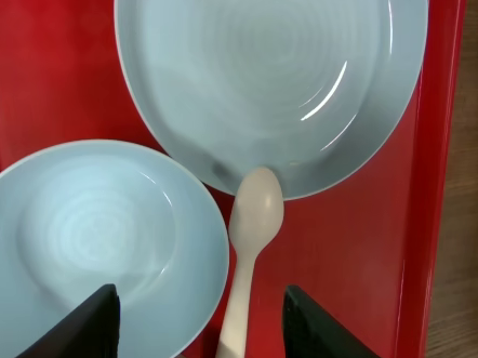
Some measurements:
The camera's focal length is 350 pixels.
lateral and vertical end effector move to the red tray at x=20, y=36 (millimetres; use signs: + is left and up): 88, 60
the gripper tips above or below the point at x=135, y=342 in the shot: above
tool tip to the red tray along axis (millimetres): 110
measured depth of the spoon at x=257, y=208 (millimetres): 192
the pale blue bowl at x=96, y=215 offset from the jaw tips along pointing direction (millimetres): 96
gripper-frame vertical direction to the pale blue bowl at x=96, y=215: down
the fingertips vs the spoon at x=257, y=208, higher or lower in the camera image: lower
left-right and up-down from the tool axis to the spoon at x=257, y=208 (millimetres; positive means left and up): -30, -27
